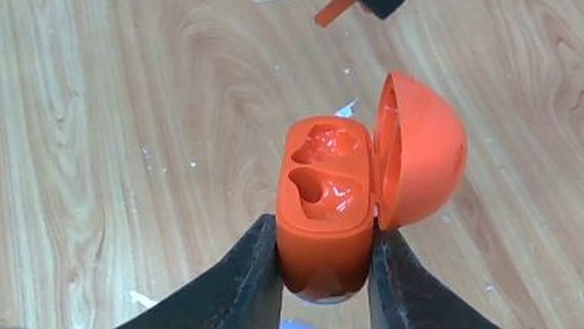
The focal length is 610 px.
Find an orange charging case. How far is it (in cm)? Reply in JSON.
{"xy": [346, 176], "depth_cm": 13.2}
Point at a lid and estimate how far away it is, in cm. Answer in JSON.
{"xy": [417, 141], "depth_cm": 11.9}
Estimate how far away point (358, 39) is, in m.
0.362
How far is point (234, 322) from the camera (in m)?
0.085
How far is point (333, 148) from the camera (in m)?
0.144
